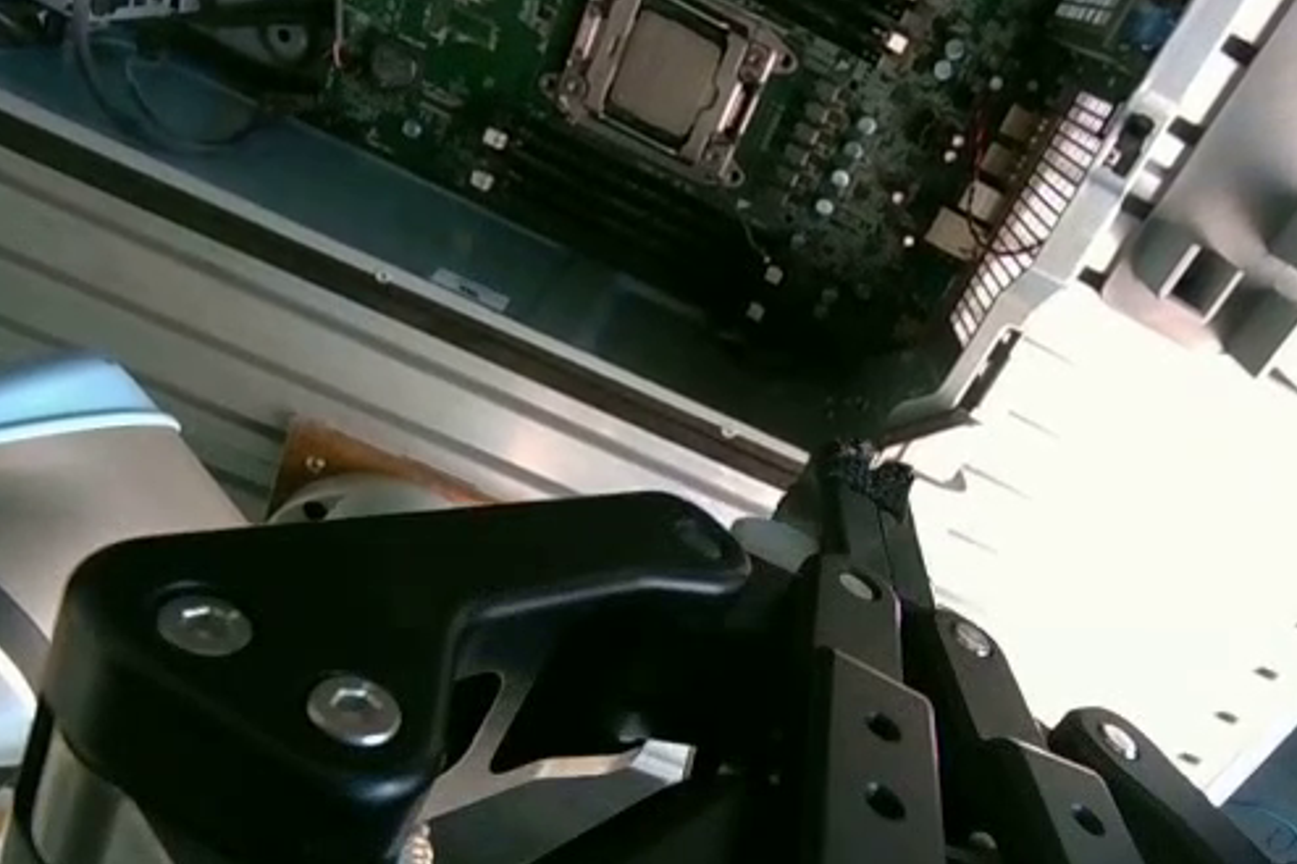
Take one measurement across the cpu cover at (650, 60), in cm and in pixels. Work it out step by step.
True size: about 8.4 cm
Edge pixels: (581, 25), (752, 113)
Size in the image = sqrt((752 - 581)^2 + (113 - 25)^2) = 192 px
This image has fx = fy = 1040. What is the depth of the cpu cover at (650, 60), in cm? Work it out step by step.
Depth = focal length * true size / size in the image = 1040 * 8.4 / 192 = 45.5 cm
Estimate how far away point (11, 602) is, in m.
0.350
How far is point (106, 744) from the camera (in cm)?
7.4
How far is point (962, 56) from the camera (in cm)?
46.4
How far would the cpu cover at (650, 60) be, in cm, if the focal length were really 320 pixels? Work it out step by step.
Depth = focal length * true size / size in the image = 320 * 8.4 / 192 = 14.0 cm
